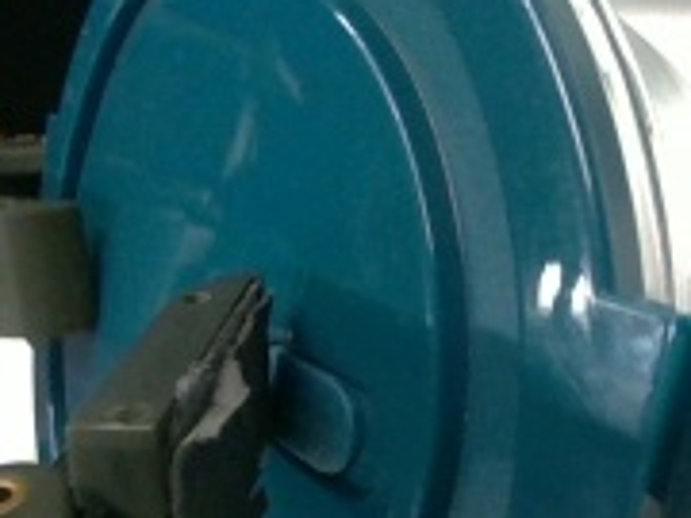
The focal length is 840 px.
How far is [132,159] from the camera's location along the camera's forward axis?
0.157 m

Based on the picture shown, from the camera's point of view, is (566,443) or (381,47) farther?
(381,47)

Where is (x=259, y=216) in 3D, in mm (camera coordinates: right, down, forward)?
(-11, -5, 109)

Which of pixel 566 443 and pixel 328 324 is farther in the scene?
pixel 328 324

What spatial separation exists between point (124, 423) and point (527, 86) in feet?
0.147

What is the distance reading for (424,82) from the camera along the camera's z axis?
85 mm

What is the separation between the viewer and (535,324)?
2.84 inches

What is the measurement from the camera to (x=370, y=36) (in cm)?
9.0

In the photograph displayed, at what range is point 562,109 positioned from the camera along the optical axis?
0.072m

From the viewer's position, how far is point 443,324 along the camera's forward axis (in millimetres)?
79

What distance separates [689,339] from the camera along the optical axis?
62mm

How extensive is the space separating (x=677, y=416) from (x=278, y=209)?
57 millimetres

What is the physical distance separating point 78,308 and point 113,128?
1.39 inches

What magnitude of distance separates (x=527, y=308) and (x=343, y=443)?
28 millimetres

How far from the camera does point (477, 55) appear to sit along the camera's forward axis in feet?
0.259

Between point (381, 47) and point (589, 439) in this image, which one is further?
point (381, 47)

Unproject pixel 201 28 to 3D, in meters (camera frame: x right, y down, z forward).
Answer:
(-0.020, -0.034, 0.126)

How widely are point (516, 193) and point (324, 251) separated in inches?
1.11

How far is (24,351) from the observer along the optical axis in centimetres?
39.6

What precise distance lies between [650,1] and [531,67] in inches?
5.76

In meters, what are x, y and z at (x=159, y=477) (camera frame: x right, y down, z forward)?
(-0.015, 0.018, 0.068)
